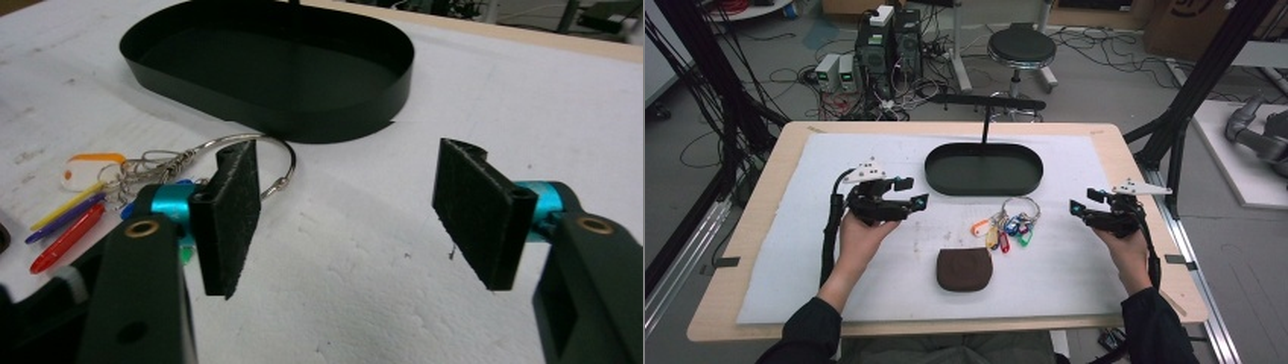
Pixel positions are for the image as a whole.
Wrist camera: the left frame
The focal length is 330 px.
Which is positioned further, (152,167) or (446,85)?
(446,85)

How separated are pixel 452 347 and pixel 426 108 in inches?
6.85

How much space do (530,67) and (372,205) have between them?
0.204m

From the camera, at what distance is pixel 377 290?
0.164 meters

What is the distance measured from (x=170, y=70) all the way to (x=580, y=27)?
198.2 centimetres

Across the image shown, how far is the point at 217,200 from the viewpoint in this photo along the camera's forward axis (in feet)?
0.245

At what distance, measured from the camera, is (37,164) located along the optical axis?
253 millimetres

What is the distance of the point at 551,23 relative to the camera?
165.2 cm

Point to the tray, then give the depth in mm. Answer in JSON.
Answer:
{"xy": [265, 69], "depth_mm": 315}

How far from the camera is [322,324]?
6.13 inches

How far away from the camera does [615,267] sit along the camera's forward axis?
0.189 feet

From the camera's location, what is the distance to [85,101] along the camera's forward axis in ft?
1.016

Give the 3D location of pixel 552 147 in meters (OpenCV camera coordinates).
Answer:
(0.153, -0.022, 0.217)

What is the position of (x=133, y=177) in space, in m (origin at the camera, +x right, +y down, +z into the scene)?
(-0.130, -0.002, 0.225)

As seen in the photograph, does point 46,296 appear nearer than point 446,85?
Yes

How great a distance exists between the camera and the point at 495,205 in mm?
76

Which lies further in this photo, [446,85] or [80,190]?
[446,85]

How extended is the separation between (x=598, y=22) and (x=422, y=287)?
203.8 cm
